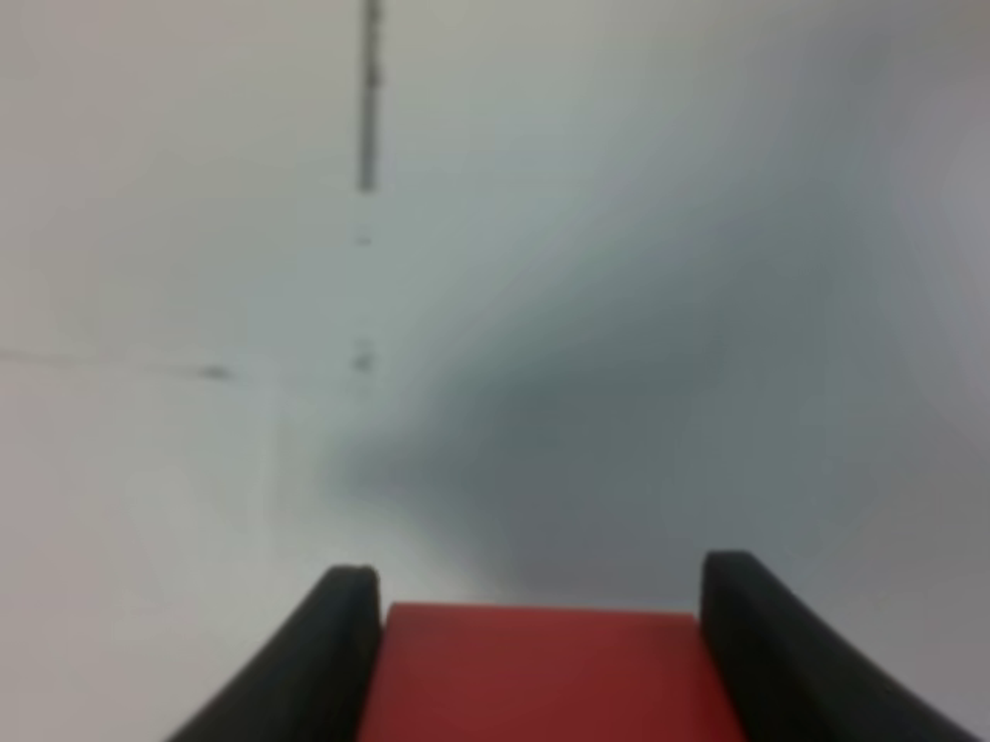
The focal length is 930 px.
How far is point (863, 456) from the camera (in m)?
0.178
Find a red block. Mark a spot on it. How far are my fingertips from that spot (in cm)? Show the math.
Where the fingertips would meet: pixel (527, 615), depth ≈ 12.0 cm
Red block: pixel (466, 673), depth ≈ 11.3 cm
Ahead = object depth - fingertip depth = 11.3 - 12.0 = -0.7 cm
Right of the fingertips ≈ -0.8 cm
Down from the fingertips ≈ 0.5 cm
Total distance = √(ahead² + right² + down²) = √((-0.7)² + (-0.8)² + 0.5²) = 1.2 cm
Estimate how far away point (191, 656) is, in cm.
19.1
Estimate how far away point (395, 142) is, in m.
0.179
